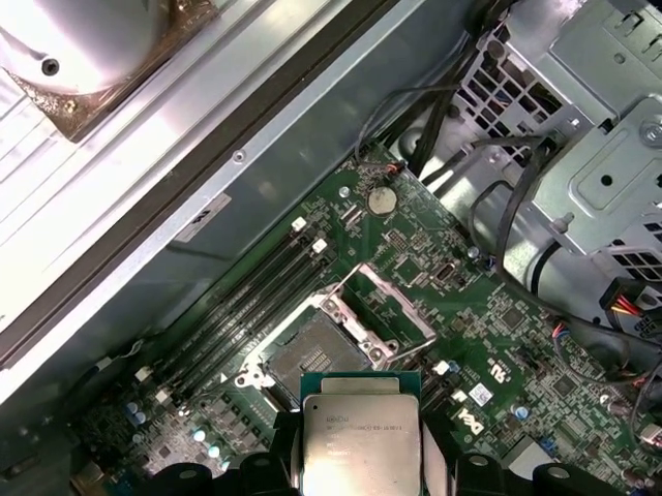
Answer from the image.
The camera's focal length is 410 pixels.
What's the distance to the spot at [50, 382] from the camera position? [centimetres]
around 20.9 centimetres

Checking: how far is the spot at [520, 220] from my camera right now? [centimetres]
around 30.2 centimetres

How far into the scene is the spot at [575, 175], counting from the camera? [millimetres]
around 209 millimetres

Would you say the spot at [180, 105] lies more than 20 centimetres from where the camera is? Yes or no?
yes

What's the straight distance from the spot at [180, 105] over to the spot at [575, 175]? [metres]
around 0.284 metres

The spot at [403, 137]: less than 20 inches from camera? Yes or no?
yes

